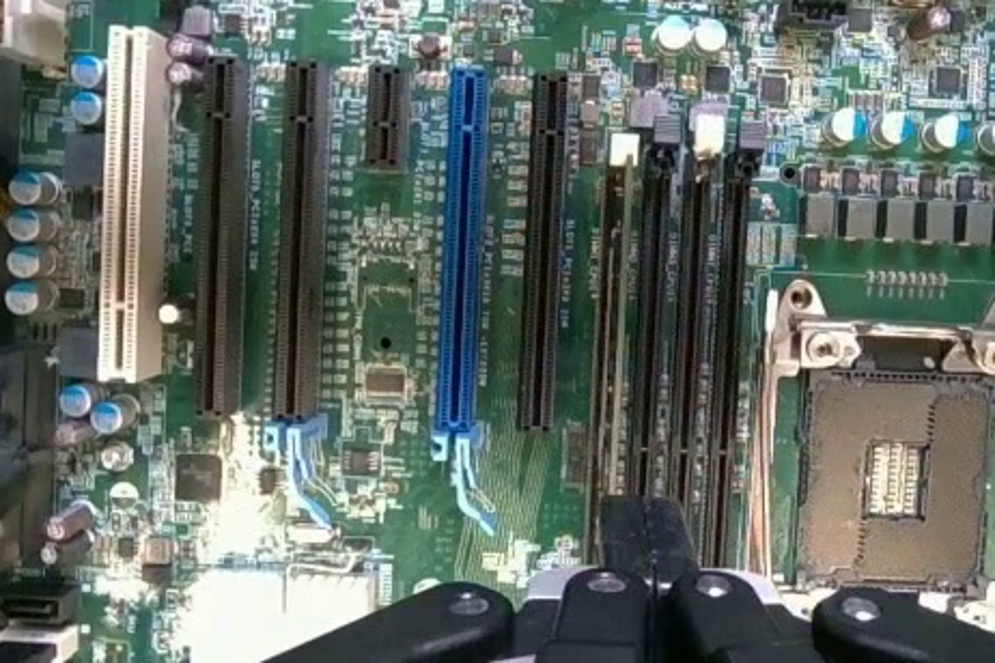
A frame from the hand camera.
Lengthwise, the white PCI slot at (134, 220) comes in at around 83 mm.
